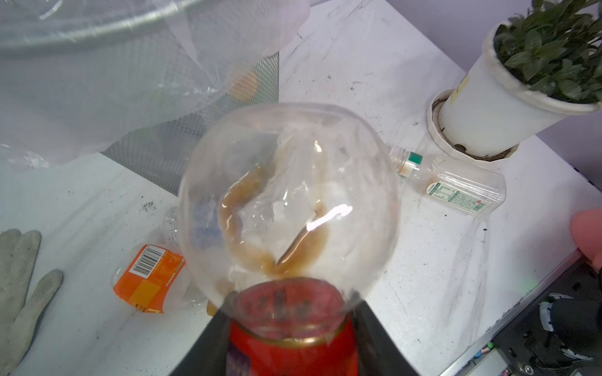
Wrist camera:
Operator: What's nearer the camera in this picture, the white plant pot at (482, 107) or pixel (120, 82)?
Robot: pixel (120, 82)
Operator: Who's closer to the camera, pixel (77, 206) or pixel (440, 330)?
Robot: pixel (440, 330)
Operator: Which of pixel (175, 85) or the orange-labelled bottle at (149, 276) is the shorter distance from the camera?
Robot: pixel (175, 85)
